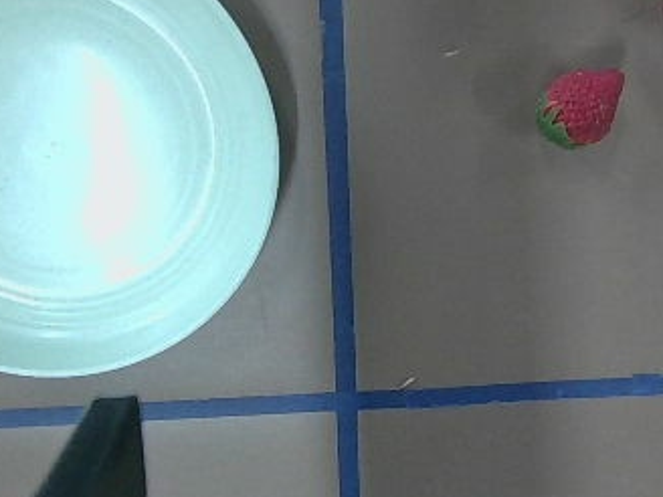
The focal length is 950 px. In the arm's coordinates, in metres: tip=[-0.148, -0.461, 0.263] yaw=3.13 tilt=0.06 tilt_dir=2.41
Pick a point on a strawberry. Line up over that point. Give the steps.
Strawberry: at (577, 108)
Going straight down, the gripper lands at: (369, 124)
Gap right in the image ≈ 0.085 m
Gap up in the image ≈ 0.010 m
Image right, in the arm's axes = (cos(yaw), sin(yaw)) = (cos(3.13), sin(3.13)) = (-1.000, 0.012)
Image up, in the arm's axes = (-sin(yaw), cos(yaw)) = (-0.012, -1.000)
Move = gap right × image right + gap up × image up = 0.085 × (-1.000, 0.012) + 0.010 × (-0.012, -1.000) = (-0.085, -0.009) m
Target = tip + move = (-0.148, -0.461) + (-0.085, -0.009) = (-0.233, -0.470) m
Length of the move = √((-0.085)² + (-0.009)²) = 0.085 m
Already lined up (within 0.02 m)? 0.085 ≥ 0.02, so no
